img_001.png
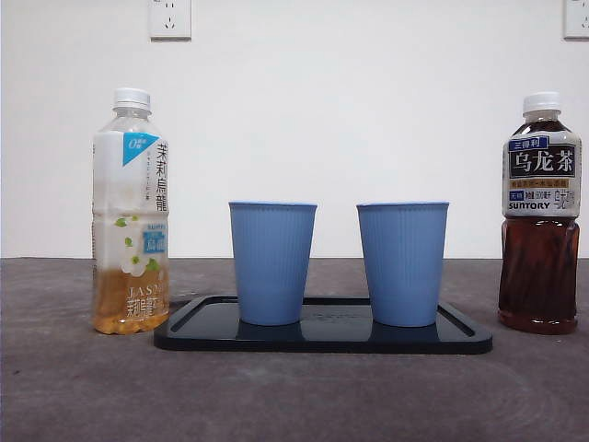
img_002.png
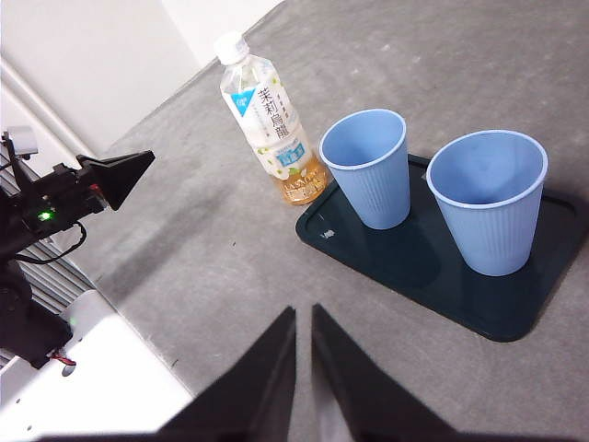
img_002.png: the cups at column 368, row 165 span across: 7 centimetres
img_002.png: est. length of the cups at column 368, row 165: 12 centimetres
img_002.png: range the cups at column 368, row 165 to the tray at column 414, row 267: 11 centimetres
